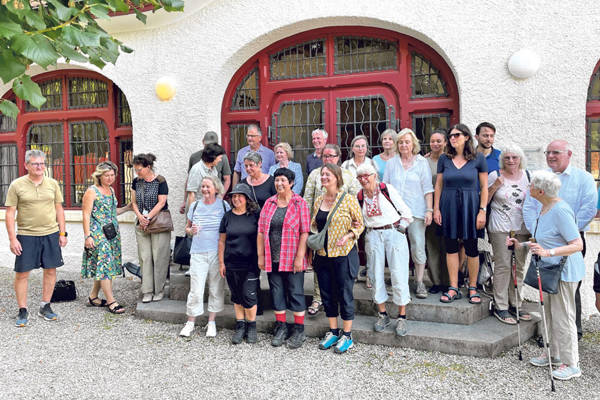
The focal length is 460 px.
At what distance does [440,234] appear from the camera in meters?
4.74

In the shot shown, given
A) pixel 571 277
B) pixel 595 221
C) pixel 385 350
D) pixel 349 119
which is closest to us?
pixel 571 277

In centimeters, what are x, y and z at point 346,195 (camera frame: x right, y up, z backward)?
(42, 4, -405)

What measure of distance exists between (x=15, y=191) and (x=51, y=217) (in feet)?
1.51

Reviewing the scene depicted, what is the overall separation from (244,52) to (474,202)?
3.90m

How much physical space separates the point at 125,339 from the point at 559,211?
4060 millimetres

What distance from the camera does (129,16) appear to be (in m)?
6.54

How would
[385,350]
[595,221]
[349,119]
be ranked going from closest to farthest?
[385,350] → [595,221] → [349,119]

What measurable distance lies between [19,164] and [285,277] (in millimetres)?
6413

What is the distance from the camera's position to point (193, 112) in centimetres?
670

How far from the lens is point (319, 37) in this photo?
645 centimetres

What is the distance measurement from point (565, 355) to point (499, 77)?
10.7 feet

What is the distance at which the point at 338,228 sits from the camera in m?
3.99

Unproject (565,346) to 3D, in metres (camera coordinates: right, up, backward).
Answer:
(2.06, -1.13, -3.54)

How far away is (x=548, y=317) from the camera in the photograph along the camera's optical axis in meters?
3.72

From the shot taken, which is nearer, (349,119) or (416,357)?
(416,357)

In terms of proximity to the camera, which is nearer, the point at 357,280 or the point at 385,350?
the point at 385,350

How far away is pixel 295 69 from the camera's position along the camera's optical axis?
6.59 meters

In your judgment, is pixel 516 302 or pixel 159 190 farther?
pixel 159 190

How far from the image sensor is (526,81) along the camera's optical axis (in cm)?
530

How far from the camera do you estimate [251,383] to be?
11.7 feet

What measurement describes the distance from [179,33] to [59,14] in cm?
468

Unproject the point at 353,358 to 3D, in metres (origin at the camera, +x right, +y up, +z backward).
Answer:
(0.47, -1.38, -3.97)
